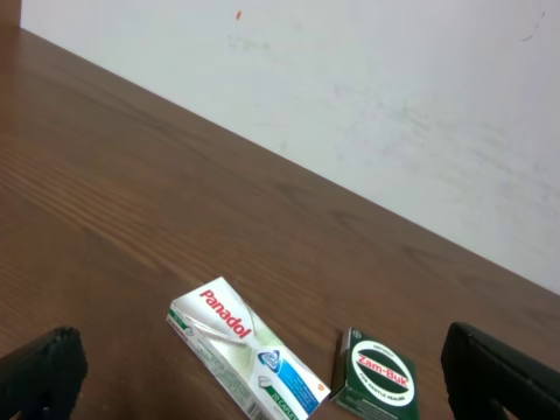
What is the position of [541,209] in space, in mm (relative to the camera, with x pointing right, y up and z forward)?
(392, 1, 591)

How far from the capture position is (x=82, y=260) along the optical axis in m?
0.295

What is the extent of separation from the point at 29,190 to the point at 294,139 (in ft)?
1.283

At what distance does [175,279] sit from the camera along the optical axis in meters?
0.323

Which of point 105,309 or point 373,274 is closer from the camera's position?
point 105,309

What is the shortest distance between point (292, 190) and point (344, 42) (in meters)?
0.220

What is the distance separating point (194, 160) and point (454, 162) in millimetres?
384

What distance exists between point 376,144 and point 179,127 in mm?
301

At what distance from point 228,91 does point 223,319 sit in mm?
424

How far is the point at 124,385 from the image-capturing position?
0.767ft

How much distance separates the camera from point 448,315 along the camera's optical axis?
1.501ft

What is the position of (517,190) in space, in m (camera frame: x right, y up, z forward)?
(0.352, 0.029, 0.585)

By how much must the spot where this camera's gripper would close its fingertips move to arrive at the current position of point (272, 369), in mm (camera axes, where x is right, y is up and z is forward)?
(2, -74, 161)

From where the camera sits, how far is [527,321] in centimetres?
53.0

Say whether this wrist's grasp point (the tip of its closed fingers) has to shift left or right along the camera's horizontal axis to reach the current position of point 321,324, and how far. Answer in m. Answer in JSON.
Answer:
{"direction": "right", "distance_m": 0.045}

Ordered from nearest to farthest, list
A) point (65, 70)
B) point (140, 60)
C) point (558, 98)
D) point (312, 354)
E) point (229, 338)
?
1. point (229, 338)
2. point (312, 354)
3. point (558, 98)
4. point (65, 70)
5. point (140, 60)

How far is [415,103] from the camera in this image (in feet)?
1.821

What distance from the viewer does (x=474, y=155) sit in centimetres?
57.3

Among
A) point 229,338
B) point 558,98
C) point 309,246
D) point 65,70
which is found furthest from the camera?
point 65,70

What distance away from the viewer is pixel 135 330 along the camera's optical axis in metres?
0.267

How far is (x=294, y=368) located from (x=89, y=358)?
137mm

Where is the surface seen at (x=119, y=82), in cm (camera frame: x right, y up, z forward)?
(-26.4, 21.0, 60.4)

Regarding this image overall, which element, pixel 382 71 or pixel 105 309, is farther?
pixel 382 71

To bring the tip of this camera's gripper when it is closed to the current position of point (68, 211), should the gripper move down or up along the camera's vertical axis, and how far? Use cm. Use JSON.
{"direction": "up", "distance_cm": 3.2}

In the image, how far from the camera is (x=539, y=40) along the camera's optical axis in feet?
1.624

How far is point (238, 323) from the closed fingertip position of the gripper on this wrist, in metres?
0.187

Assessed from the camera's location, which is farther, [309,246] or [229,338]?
[309,246]
